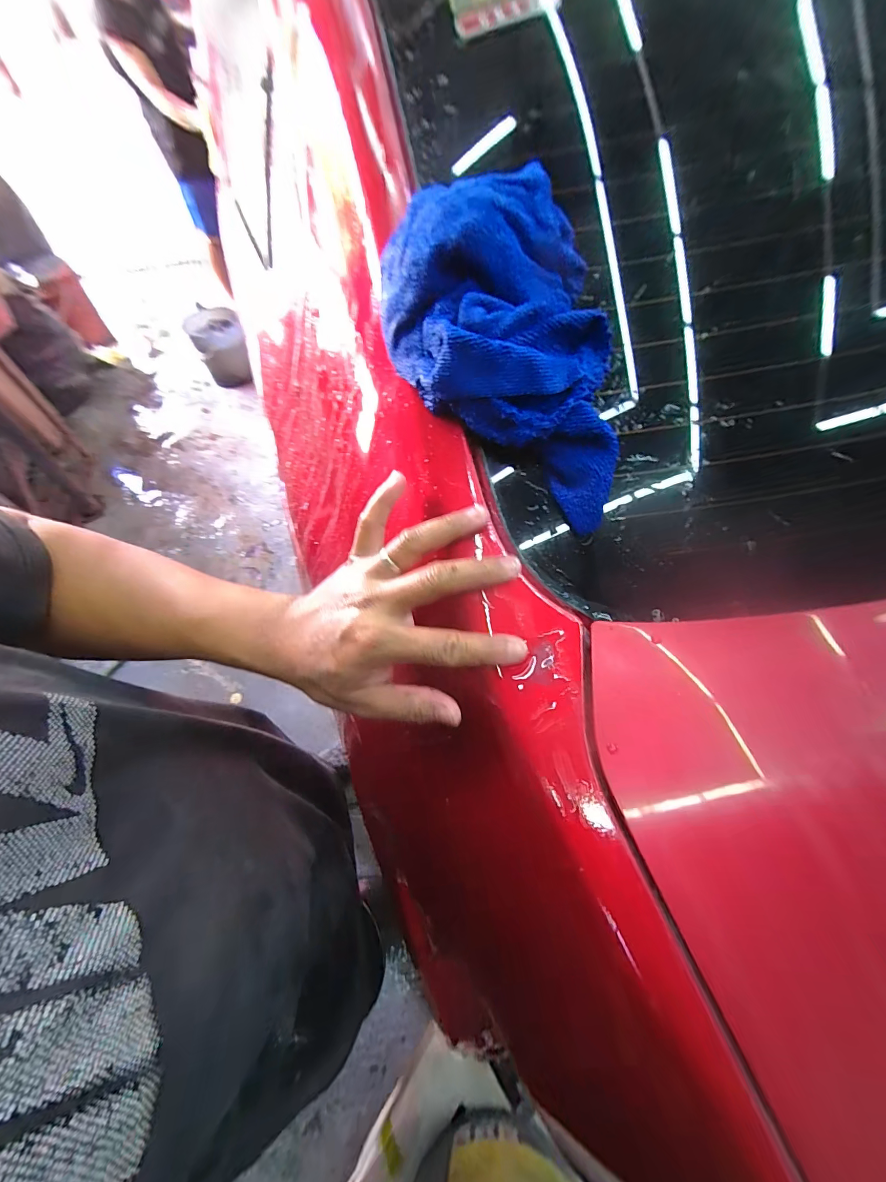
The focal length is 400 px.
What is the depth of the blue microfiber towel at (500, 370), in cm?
25.4
